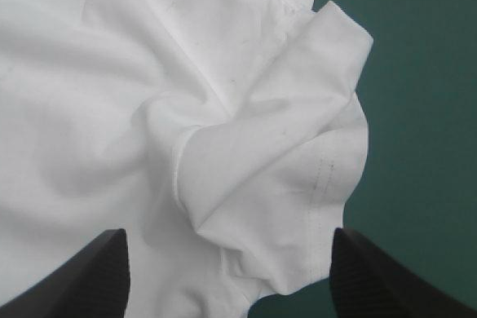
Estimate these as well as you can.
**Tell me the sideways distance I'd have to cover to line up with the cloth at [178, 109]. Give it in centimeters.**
2.9 left

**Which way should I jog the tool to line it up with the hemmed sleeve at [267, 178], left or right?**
right

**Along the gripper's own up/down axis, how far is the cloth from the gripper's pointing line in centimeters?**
1.0 up

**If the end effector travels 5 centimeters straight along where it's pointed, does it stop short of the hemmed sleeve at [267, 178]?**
yep

